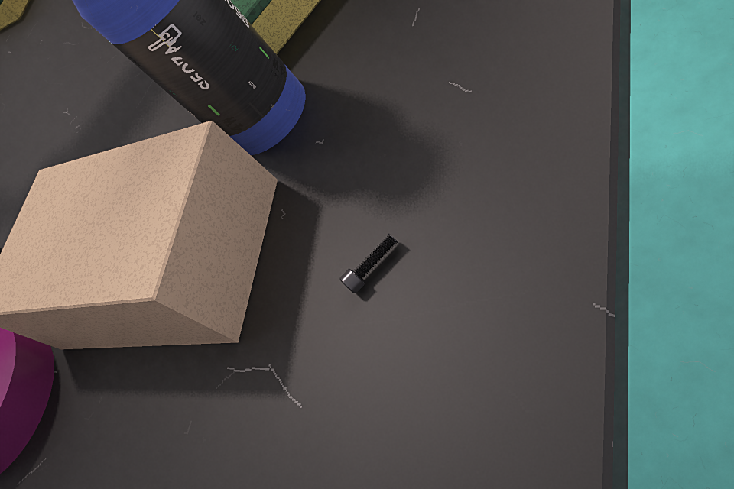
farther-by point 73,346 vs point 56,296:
5 centimeters
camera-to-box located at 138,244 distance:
20 centimeters
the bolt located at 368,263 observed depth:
20 centimeters
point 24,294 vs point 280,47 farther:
point 280,47
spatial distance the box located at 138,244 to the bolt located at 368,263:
8 centimeters
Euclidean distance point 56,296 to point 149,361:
4 centimeters
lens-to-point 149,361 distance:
24 centimeters
